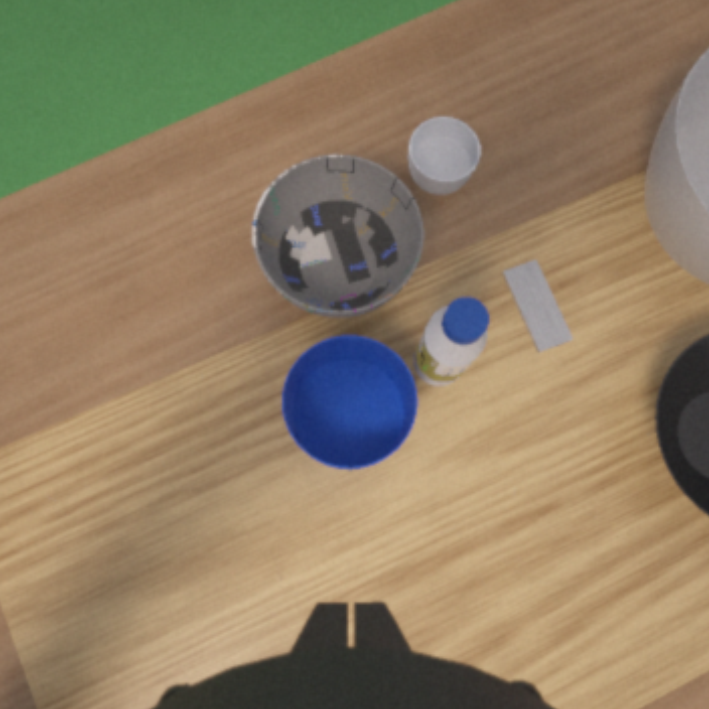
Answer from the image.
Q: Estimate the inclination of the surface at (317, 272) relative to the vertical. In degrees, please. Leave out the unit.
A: 90
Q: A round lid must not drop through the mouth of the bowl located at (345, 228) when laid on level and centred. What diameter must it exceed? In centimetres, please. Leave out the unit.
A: 13
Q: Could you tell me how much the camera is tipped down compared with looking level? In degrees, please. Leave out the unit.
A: 74
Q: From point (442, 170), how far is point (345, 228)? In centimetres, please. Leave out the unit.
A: 11
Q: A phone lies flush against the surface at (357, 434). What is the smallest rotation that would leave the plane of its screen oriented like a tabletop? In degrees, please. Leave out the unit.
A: 0
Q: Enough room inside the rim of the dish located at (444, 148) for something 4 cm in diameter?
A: Yes.
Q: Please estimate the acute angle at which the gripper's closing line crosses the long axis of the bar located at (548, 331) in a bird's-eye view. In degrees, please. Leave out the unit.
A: 69
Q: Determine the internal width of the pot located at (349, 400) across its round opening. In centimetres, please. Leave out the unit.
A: 10
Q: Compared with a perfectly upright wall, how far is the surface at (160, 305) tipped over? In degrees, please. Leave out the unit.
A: 90
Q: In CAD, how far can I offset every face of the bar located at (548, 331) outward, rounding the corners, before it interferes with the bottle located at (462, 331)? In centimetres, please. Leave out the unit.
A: 6
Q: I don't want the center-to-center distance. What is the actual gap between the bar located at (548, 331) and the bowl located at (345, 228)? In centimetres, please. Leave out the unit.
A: 9
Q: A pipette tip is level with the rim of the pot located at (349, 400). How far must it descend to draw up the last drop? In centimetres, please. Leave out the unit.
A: 5
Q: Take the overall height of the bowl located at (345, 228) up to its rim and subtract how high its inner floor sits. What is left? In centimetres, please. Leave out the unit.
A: 6
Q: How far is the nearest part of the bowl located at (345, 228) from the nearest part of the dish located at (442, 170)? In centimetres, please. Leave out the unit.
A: 5
